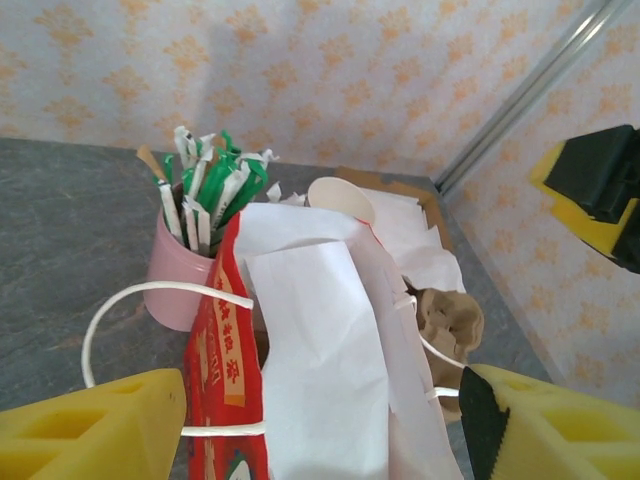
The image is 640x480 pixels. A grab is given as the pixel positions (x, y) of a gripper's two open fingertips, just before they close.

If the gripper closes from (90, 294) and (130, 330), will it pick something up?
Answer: Yes

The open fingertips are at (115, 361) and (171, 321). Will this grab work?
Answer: No

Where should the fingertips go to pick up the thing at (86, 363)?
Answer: [[57, 355], [143, 304]]

